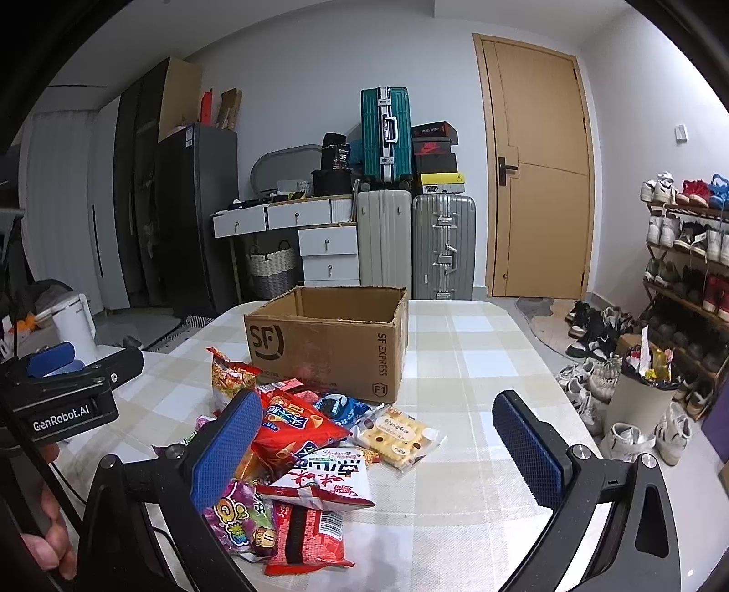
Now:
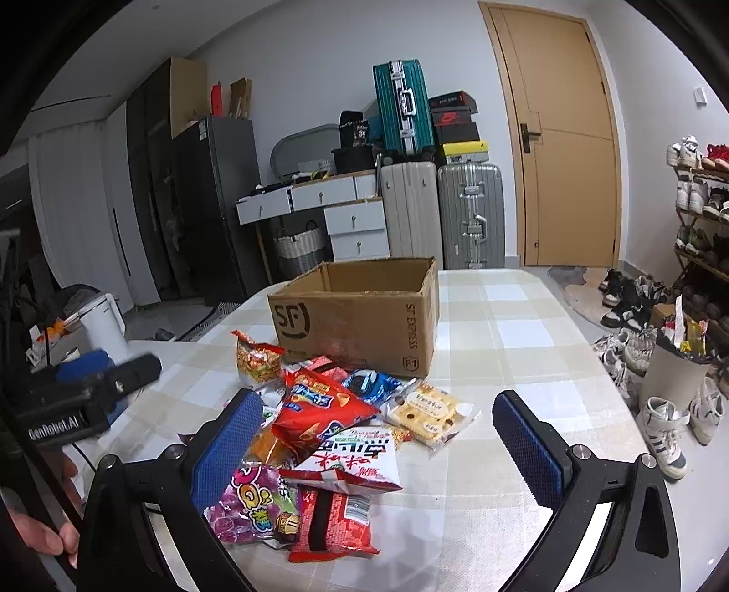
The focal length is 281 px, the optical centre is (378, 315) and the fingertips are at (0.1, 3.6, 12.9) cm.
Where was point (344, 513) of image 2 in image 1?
[319, 528]
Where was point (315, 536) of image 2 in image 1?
[292, 550]
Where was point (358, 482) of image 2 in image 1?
[333, 498]
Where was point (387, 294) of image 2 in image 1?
[360, 323]
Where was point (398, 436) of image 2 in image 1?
[368, 458]
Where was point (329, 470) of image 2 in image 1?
[304, 487]
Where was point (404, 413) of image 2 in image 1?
[373, 436]
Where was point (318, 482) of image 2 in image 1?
[293, 499]
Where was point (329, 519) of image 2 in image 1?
[304, 534]
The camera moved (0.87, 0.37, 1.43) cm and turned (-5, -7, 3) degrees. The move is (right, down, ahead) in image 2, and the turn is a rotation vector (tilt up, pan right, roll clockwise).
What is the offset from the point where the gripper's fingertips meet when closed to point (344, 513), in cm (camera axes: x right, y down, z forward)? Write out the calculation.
In image 1: (319, 528)
Lens distortion: too large to triangulate
Depth ≈ 16.2 cm
Right of the camera ≈ -2.4 cm
Down from the camera ≈ 14.1 cm
Offset = (right, down, depth) − fingertips = (-2.4, 14.1, 16.2) − (0.1, 3.6, 12.9) = (-2.5, 10.5, 3.3) cm
Would closing now pinch that exact spot? no
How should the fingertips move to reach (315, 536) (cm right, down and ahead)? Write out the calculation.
In image 1: (292, 550)
Lens distortion: too large to triangulate
Depth ≈ 14.4 cm
Right of the camera ≈ -4.3 cm
Down from the camera ≈ 15.1 cm
Offset = (right, down, depth) − fingertips = (-4.3, 15.1, 14.4) − (0.1, 3.6, 12.9) = (-4.4, 11.5, 1.5) cm
Would closing now pinch that exact spot? no
